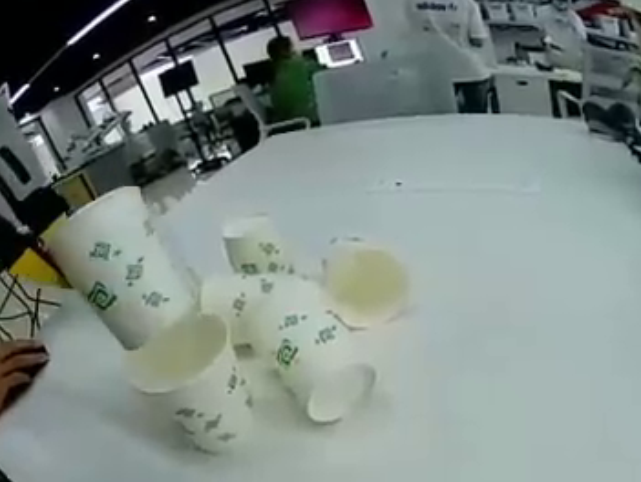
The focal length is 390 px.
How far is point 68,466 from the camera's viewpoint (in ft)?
0.779

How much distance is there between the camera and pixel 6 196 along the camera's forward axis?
0.551 feet

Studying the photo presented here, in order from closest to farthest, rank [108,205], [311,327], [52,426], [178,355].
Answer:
[108,205] < [178,355] < [311,327] < [52,426]

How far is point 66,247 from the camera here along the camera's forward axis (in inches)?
7.29

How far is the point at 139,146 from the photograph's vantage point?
4.735 metres

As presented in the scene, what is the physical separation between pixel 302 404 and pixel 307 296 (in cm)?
7.8

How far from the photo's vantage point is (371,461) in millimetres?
212

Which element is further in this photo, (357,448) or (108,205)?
(357,448)

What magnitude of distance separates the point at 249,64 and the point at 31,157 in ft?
13.899

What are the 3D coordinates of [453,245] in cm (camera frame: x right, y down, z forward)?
(15.2, -0.2, 42.2)

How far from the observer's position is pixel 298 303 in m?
0.273

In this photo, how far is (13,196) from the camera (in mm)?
171

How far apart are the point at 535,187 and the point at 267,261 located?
17.32 inches

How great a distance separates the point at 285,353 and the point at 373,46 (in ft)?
10.833

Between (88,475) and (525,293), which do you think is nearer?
(88,475)

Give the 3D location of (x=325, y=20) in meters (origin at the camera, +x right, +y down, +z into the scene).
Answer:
(0.123, -1.610, 2.449)

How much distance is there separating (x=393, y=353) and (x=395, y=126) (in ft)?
2.737

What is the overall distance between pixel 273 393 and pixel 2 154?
259mm

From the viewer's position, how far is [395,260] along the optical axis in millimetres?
322

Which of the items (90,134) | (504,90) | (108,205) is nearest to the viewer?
(108,205)

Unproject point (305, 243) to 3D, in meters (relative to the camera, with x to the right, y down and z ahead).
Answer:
(-0.019, 0.004, 0.501)

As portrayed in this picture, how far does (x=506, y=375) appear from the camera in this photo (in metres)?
0.251
